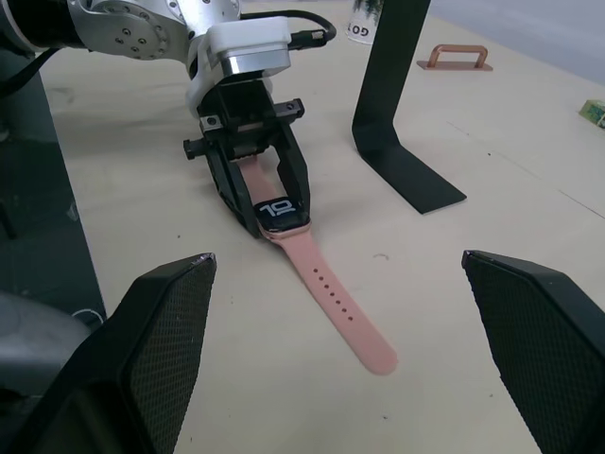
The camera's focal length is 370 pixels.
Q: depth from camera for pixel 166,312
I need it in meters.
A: About 0.070m
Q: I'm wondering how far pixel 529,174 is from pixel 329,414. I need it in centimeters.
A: About 32.6cm
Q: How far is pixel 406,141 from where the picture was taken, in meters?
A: About 0.396m
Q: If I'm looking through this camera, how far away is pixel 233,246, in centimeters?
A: About 25.1cm
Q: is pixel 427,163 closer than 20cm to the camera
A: No
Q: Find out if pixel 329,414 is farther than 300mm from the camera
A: No
